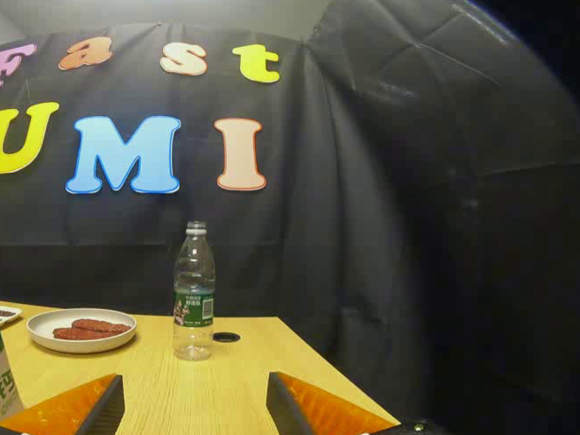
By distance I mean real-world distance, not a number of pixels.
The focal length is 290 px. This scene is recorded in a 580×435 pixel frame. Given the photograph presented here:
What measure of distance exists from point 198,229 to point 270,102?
2.818ft

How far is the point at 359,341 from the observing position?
30.43 inches

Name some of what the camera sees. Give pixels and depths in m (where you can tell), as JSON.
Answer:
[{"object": "clear plastic water bottle", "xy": [195, 291]}, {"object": "small dark disc", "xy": [226, 337], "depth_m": 0.476}, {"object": "white plate", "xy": [81, 330], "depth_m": 0.352}]

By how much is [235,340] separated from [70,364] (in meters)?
0.294

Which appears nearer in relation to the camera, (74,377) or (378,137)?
(74,377)

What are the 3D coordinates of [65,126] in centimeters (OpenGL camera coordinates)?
(-73.1, 41.9, -75.3)

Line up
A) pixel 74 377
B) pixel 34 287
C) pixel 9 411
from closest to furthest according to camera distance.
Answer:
pixel 9 411 → pixel 74 377 → pixel 34 287

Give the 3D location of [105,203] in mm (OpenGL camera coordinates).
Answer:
(-556, 70, -767)

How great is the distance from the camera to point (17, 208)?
64.6cm

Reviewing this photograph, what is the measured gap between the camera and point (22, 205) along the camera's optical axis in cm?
65.5

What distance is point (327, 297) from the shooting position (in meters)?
0.877

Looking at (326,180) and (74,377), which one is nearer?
(74,377)

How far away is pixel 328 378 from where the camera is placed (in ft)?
1.088

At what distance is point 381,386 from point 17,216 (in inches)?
51.35

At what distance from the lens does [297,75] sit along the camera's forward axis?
1.130 m

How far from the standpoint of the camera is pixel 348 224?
2.982ft

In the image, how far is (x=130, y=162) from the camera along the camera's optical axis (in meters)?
0.817

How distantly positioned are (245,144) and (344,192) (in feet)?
1.246
